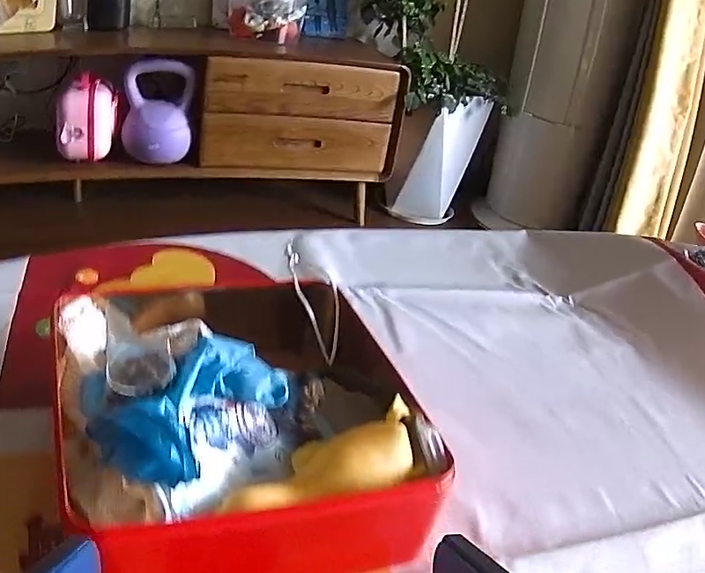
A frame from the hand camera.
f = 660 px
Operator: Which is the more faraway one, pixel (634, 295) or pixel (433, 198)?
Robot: pixel (433, 198)
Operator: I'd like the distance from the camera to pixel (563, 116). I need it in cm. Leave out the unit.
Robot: 175
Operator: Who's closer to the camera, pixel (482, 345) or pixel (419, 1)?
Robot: pixel (482, 345)
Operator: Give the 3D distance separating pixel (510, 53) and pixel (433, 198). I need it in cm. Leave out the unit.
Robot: 51
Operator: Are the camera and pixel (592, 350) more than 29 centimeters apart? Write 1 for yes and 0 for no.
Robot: 1
